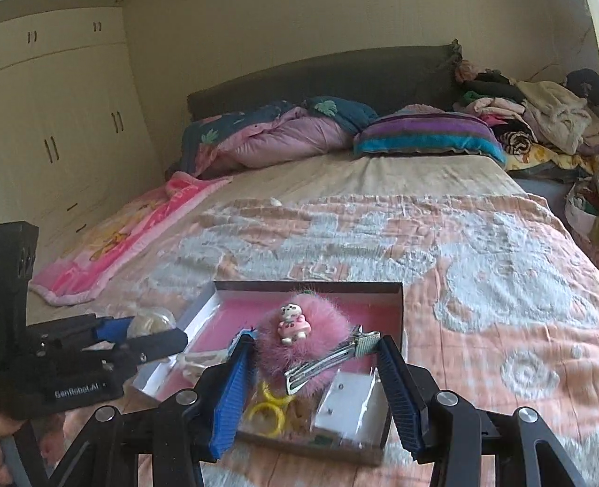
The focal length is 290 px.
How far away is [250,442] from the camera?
0.752 ft

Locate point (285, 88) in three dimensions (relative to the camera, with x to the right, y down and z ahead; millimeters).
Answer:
(-115, -1144, 1906)

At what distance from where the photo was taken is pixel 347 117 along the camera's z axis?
123.5cm

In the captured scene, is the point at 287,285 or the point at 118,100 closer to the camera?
the point at 287,285

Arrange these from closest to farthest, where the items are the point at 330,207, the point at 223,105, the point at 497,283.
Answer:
the point at 497,283 → the point at 330,207 → the point at 223,105

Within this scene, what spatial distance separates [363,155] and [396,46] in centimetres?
127.5

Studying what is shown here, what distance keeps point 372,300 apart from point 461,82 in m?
1.80

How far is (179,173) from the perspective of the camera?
4.461ft

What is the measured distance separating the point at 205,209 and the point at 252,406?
86.1cm

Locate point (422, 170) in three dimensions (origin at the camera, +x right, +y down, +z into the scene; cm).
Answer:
(40.6, -25.2, 88.1)

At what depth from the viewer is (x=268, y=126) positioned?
4.357 ft

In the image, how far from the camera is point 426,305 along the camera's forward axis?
1.154 feet

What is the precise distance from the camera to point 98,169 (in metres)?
2.07

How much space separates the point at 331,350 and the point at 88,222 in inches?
104.76

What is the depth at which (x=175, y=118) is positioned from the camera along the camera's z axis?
2432 mm

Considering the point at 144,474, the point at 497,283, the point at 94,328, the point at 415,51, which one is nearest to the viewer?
the point at 94,328

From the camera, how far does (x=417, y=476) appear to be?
0.17m

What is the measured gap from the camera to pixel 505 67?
1349mm

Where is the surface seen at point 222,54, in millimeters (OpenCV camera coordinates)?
(-682, -1643, 2035)

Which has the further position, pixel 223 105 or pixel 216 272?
pixel 223 105

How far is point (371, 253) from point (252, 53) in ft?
7.34

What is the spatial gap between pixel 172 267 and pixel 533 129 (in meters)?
1.71
